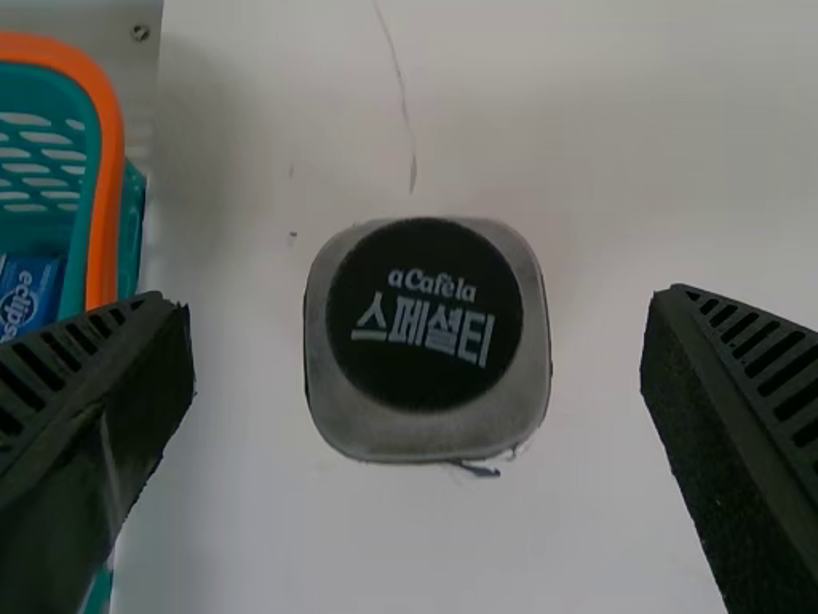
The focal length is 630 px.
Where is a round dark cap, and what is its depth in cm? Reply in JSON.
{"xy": [425, 309], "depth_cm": 12.0}
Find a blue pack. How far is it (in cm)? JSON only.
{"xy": [24, 301], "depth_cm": 39.3}
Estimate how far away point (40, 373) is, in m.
0.090
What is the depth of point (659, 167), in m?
0.307
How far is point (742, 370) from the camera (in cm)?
8.9
